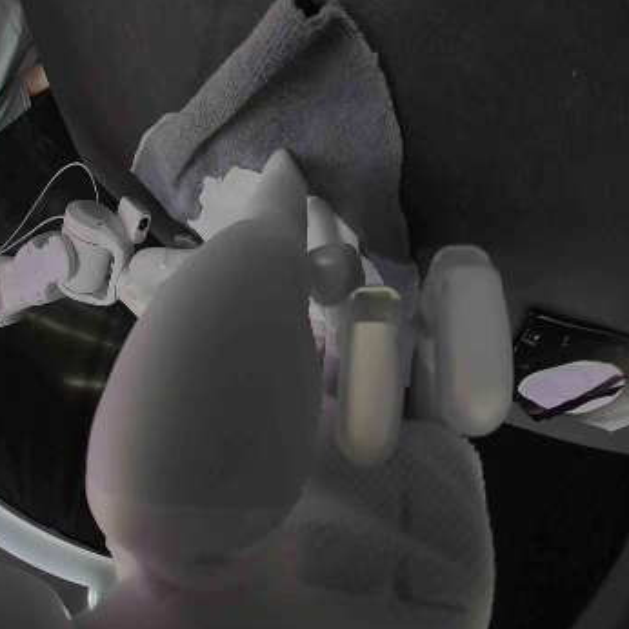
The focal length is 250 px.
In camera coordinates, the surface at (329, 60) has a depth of 64 millimetres.
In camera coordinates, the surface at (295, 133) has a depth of 96 millimetres.
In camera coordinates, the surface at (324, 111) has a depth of 81 millimetres.
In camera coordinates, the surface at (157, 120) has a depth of 133 millimetres.
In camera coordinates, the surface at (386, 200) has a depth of 104 millimetres.
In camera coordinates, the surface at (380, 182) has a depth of 98 millimetres.
